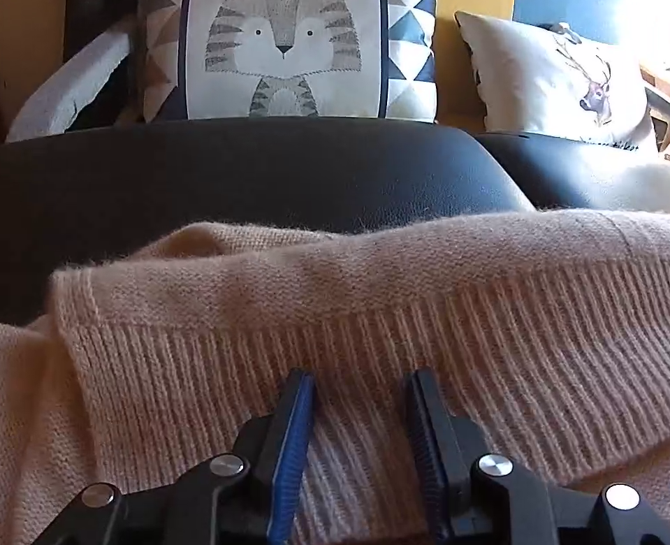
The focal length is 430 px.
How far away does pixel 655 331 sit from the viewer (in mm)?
122

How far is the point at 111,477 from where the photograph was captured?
9.9 cm

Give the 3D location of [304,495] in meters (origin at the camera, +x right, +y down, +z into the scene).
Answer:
(-0.008, 0.058, 0.101)

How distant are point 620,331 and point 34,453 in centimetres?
19.2

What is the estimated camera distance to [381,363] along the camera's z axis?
0.122 meters

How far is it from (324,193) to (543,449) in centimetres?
18.5

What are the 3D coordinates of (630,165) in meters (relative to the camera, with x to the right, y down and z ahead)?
(0.291, -0.106, 0.344)

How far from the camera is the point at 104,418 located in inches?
4.20

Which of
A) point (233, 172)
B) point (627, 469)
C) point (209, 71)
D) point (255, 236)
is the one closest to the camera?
point (627, 469)

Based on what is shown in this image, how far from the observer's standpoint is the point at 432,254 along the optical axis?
13.8 cm

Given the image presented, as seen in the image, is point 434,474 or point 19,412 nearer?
point 434,474

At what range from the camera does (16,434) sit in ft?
0.338

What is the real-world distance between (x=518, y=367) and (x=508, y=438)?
0.022 meters

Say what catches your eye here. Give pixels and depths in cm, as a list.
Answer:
- pink sweater [437,341]: 12.4 cm

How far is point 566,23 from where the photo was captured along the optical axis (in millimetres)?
758

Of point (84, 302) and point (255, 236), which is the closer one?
point (84, 302)

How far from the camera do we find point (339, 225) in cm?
22.7

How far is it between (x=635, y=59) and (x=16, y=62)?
160.9 cm
